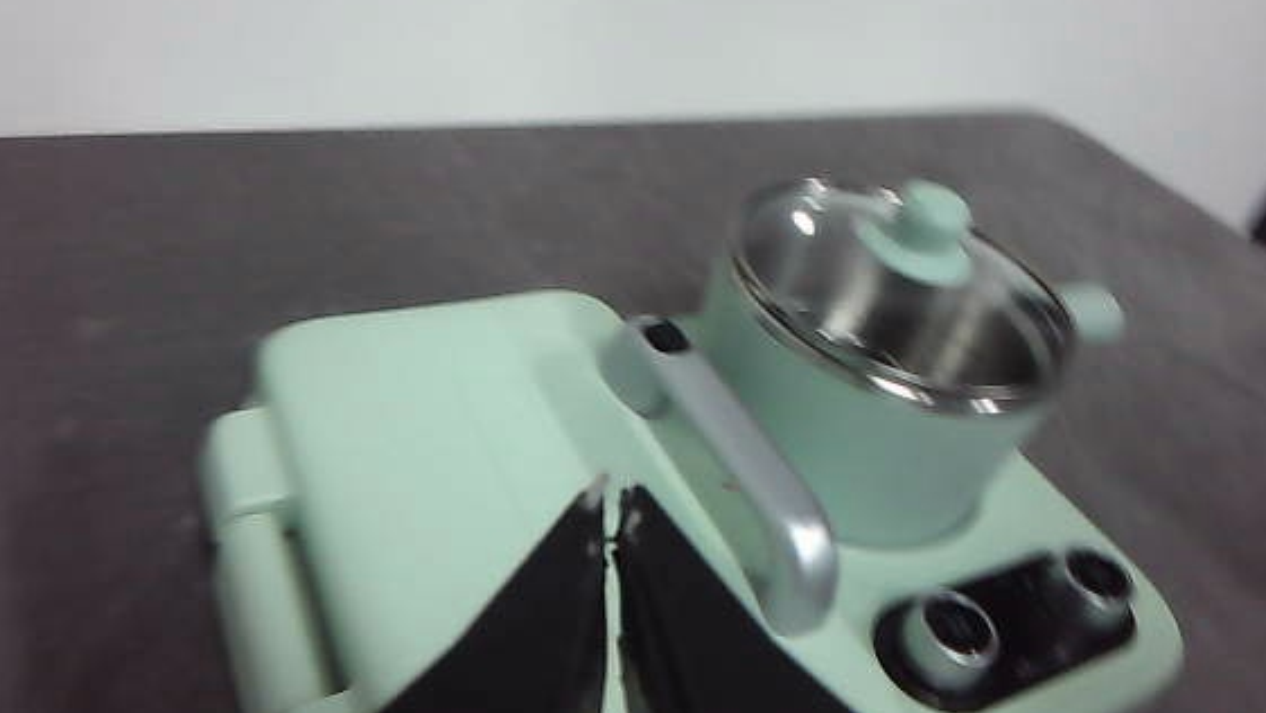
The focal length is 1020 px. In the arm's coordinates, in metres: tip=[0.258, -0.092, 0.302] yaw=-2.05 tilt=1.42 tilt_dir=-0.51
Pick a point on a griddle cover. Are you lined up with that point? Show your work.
Griddle cover: at (441, 481)
Spot straight below the gripper: below the image
Offset right in the image ≈ -0.032 m
Offset up in the image ≈ 0.199 m
Image right, in the arm's axes = (cos(yaw), sin(yaw)) = (cos(-2.05), sin(-2.05)) = (-0.461, -0.887)
Image up, in the arm's axes = (-sin(yaw), cos(yaw)) = (0.887, -0.461)
Move = offset right · image right + offset up · image up = -0.032 · (-0.461, -0.887) + 0.199 · (0.887, -0.461) = (0.191, -0.063) m
Target = tip + move = (0.258, -0.092) + (0.191, -0.063) = (0.449, -0.155) m
Distance to move = √(0.191² + (-0.063)²) = 0.201 m
Lined up (within 0.02 m)? 0.201 ≥ 0.02, so no
